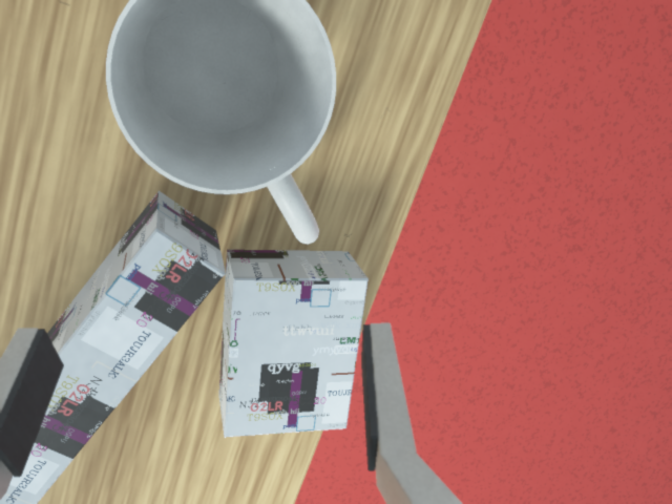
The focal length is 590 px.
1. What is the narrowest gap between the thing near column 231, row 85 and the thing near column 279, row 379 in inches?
0.8 inches
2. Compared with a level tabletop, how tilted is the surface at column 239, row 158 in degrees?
84°
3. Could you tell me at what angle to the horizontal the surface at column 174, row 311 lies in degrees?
0°
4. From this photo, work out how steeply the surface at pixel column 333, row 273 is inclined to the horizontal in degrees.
89°
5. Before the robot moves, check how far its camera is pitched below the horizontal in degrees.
64°
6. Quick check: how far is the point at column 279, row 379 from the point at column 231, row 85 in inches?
5.3 inches
